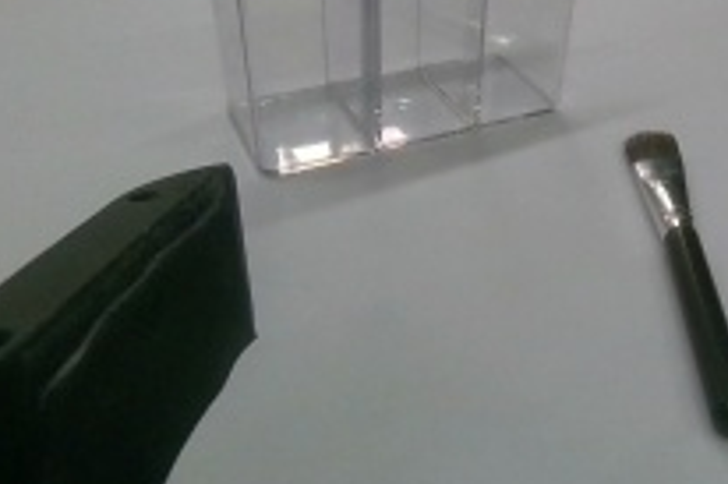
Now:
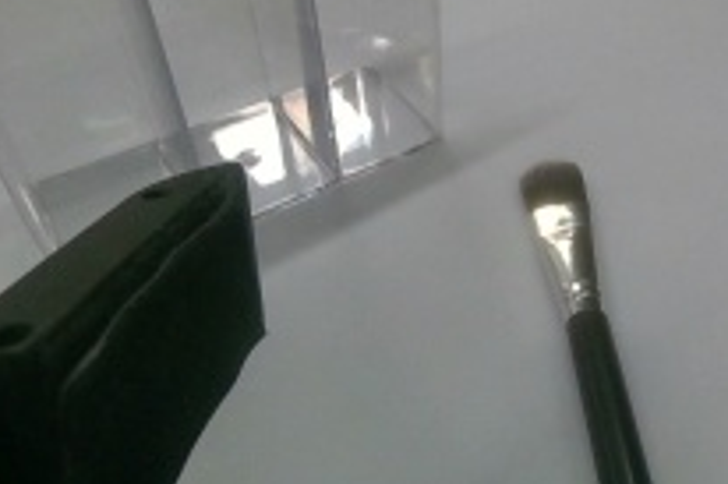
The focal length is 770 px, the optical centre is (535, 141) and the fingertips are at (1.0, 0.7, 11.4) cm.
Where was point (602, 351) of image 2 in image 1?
[694, 256]
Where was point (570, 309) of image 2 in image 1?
[667, 227]
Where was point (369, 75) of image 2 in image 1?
[496, 60]
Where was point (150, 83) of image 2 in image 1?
[362, 29]
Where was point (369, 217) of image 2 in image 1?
[499, 155]
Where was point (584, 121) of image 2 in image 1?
[679, 110]
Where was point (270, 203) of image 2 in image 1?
[421, 137]
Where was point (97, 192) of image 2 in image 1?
[296, 113]
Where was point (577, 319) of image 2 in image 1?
[673, 234]
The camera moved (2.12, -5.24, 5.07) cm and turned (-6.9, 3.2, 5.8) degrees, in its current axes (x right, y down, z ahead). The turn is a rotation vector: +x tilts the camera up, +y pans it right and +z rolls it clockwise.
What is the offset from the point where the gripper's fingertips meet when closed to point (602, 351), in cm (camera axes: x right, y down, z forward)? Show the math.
In image 1: (694, 256)
Lens distortion: small
Without the rotation = (694, 256) rotated by (6.9, -3.2, -5.8) degrees = (654, 148)
Shift in y = 148 - 351 = -203 px
Pixels from centre = 148 - 141 = 7 px
Depth = (focal length × move down - pixels from centre × move ahead) / shift = (770 × (-5.24) - 7 × 5.07) / (-203) = (-4034.8 - 35.49) / (-203) = -4070.29 / (-203) = 20.1 cm
Right of the camera = (x - centre x) × depth / focal length = (602 - 535) × 20.1 / 770 = 1.7 cm
Down from the camera = (y - centre y) × depth / focal length = (351 - 141) × 20.1 / 770 = 5.5 cm
Offset = (right, down, depth) - fingertips = (1.7, 5.5, 20.1) - (1.0, 0.7, 11.4) = (0.7, 4.8, 8.7) cm
Between the fingers? no
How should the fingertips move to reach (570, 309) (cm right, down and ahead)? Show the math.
In image 1: (667, 227)
Lens distortion: small
Without the rotation = (667, 227) rotated by (6.9, -3.2, -5.8) degrees = (626, 122)
Shift in y = 122 - 309 = -187 px
Pixels from centre = 122 - 141 = -19 px
Depth = (focal length × move down - pixels from centre × move ahead) / shift = (770 × (-5.24) - (-19) × 5.07) / (-187) = (-4034.8 - (-96.33)) / (-187) = -3938.47 / (-187) = 21.1 cm
Right of the camera = (x - centre x) × depth / focal length = (570 - 535) × 21.1 / 770 = 1.0 cm
Down from the camera = (y - centre y) × depth / focal length = (309 - 141) × 21.1 / 770 = 4.6 cm
Offset = (right, down, depth) - fingertips = (1.0, 4.6, 21.1) - (1.0, 0.7, 11.4) = (0.0, 3.9, 9.7) cm
Between the fingers? no
